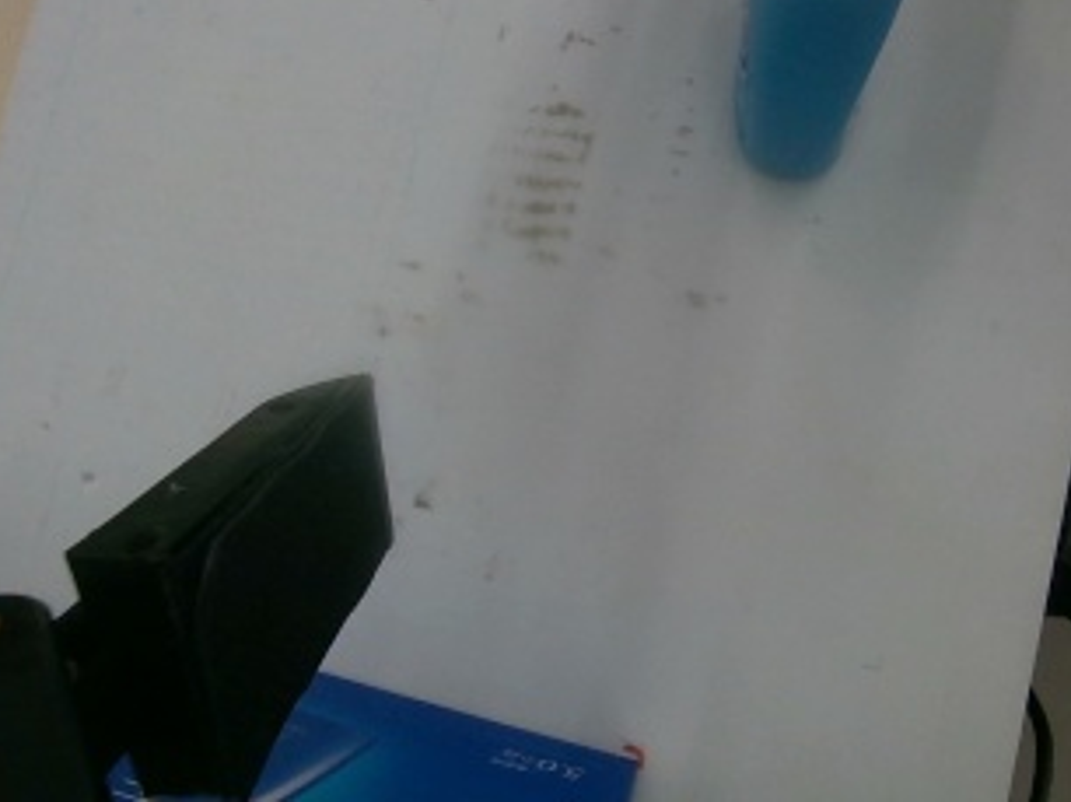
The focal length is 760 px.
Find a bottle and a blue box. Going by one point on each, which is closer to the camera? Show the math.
Bottle: pixel (813, 57), depth ≈ 22.2 cm
Blue box: pixel (432, 758), depth ≈ 26.7 cm
Compare the depths: 22.2 < 26.7
Answer: bottle
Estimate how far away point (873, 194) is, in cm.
32.2
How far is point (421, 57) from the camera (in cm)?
34.3
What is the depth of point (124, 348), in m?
0.340
